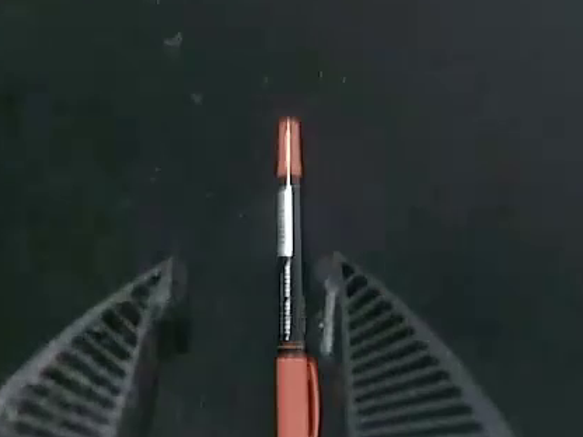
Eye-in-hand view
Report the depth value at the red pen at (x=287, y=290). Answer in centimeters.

26.0cm

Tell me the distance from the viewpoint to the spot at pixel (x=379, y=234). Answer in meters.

0.281m

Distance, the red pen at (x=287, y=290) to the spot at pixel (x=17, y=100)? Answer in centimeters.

13.6cm

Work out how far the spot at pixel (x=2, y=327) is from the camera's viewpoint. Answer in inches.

8.9in

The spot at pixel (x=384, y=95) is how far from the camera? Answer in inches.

12.0in

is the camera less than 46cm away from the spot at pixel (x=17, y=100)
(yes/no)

yes

